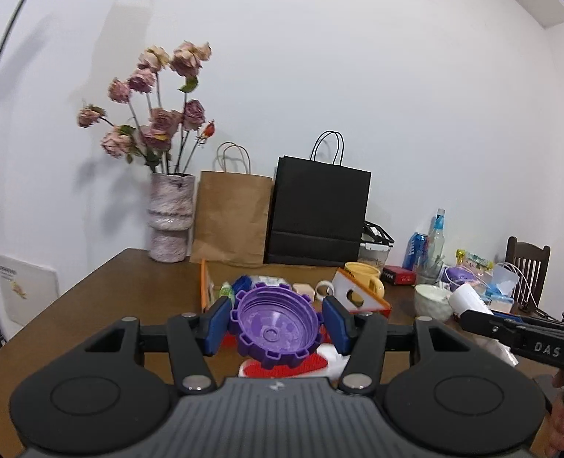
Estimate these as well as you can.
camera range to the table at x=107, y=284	19.8 in
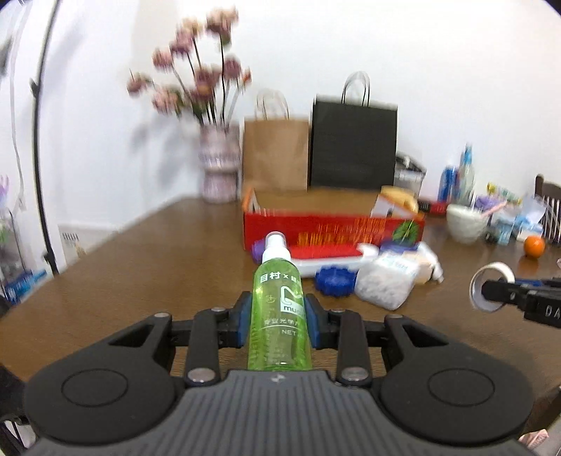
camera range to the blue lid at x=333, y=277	12.7 in
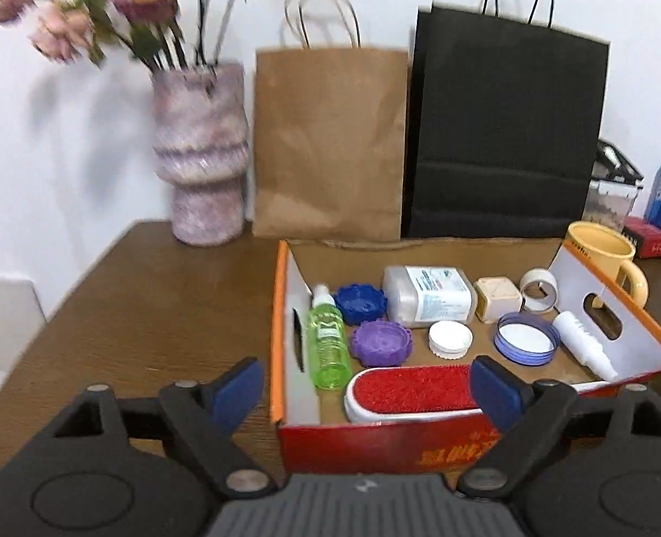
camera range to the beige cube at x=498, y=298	15.3 in
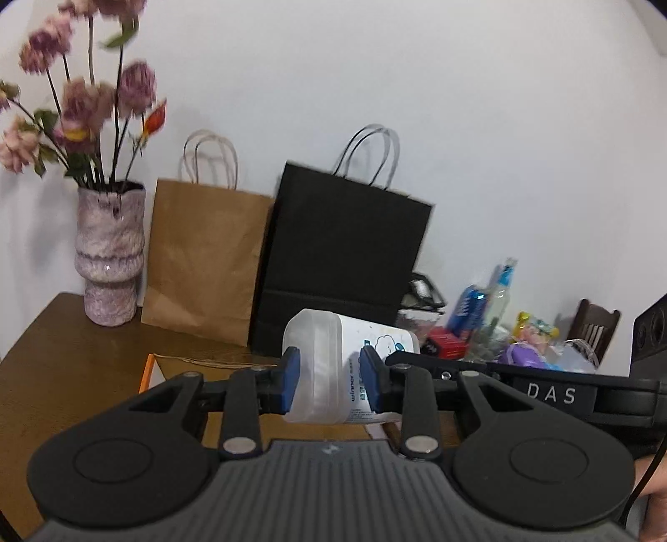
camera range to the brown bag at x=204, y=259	19.4 in
